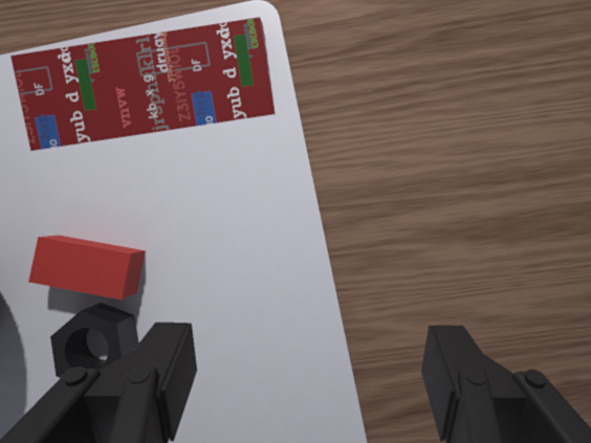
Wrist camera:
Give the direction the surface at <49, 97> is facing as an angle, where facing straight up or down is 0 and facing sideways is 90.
9°

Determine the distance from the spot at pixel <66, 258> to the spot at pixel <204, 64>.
5 in

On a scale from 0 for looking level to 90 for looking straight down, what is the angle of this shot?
83°

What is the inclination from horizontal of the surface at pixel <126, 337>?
90°

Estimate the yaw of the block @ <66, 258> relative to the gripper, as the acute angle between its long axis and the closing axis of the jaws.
9°

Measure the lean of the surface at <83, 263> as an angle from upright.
90°

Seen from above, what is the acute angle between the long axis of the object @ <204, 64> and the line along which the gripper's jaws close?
9°

